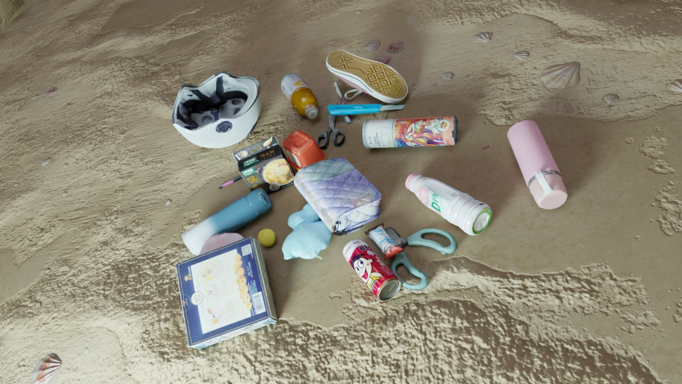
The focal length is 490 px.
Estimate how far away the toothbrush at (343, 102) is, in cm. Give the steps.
Edge pixels: (335, 81), (349, 123)
Physical span across the view ≈ 12.1 cm
Apparent span = √((349 - 335)² + (123 - 81)²) = 44 px
Depth = focal length · physical span / apparent span = 490 · 12.1 / 44 = 134.8 cm
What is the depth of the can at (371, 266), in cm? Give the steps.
Edge pixels: (348, 243), (394, 296)
Physical span across the view ≈ 13.8 cm
Apparent span = √((394 - 348)² + (296 - 243)²) = 70 px
Depth = focal length · physical span / apparent span = 490 · 13.8 / 70 = 96.6 cm
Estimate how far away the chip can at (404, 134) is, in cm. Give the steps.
Edge pixels: (362, 134), (458, 131)
Physical span across the view ≈ 22.5 cm
Apparent span = √((458 - 362)² + (134 - 131)²) = 96 px
Depth = focal length · physical span / apparent span = 490 · 22.5 / 96 = 114.8 cm
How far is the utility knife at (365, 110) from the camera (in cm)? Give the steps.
Edge pixels: (327, 109), (403, 108)
Physical span across the view ≈ 19.9 cm
Apparent span = √((403 - 327)² + (109 - 108)²) = 76 px
Depth = focal length · physical span / apparent span = 490 · 19.9 / 76 = 128.3 cm
